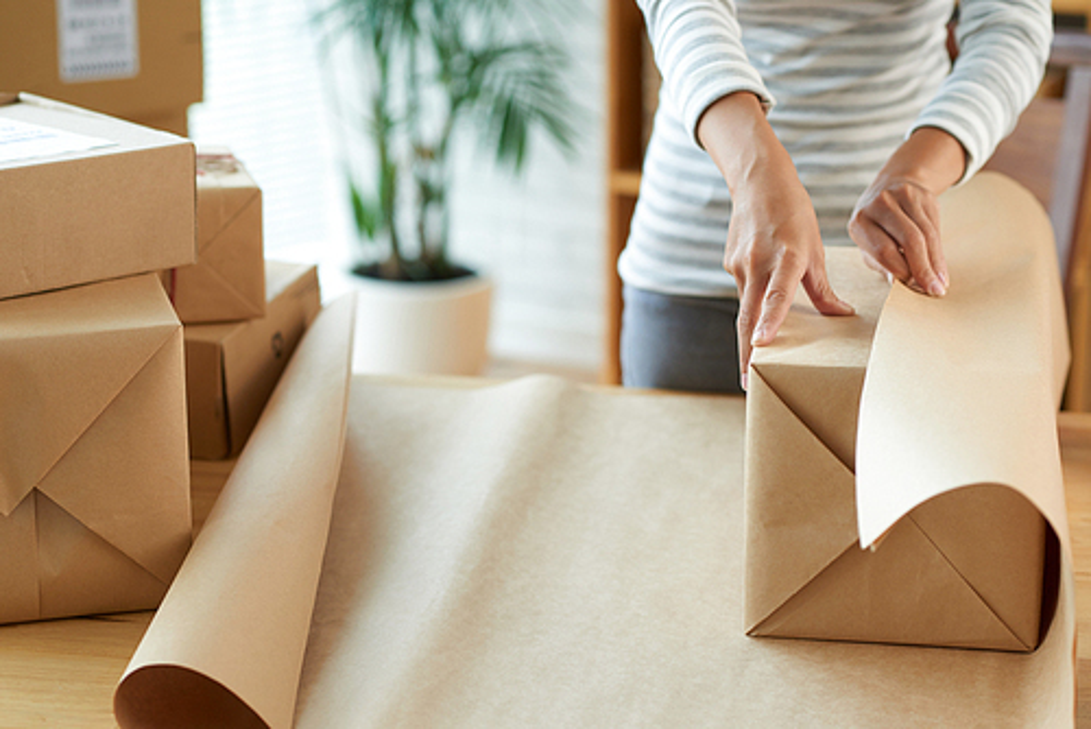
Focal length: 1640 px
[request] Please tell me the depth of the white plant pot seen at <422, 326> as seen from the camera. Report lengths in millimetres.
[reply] roughly 3061mm
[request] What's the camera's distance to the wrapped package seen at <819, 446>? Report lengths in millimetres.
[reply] roughly 997mm
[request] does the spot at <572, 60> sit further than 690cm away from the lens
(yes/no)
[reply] no
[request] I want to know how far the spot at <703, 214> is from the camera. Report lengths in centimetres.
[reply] roughly 143.9cm
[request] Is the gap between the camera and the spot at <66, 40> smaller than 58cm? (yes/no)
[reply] no
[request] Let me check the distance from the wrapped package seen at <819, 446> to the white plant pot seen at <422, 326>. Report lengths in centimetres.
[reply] roughly 210.5cm
